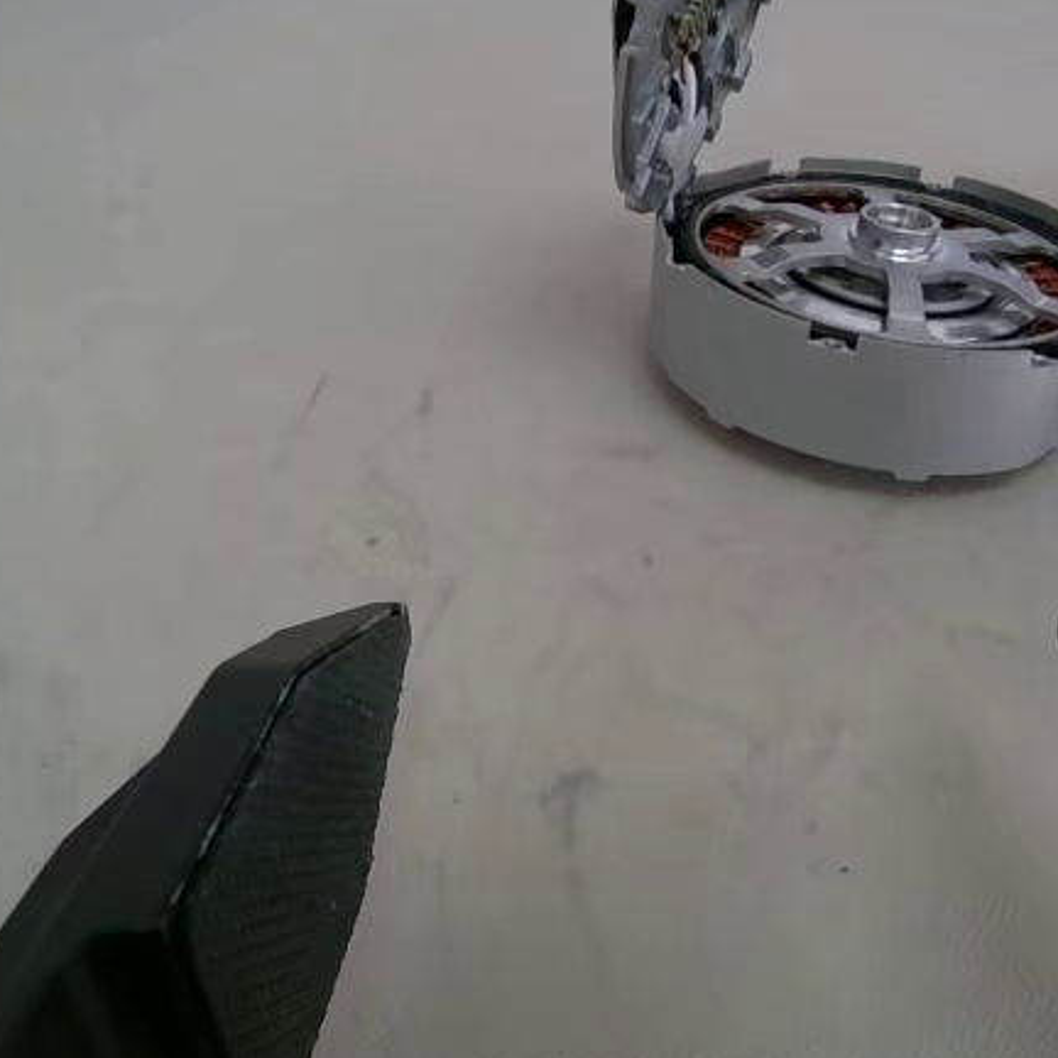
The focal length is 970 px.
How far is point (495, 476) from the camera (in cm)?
17.1
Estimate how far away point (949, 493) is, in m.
0.176
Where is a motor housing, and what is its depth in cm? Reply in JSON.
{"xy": [826, 383], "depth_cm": 17.3}
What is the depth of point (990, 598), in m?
0.153
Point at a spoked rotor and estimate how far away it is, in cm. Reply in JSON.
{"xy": [961, 275], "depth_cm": 18.9}
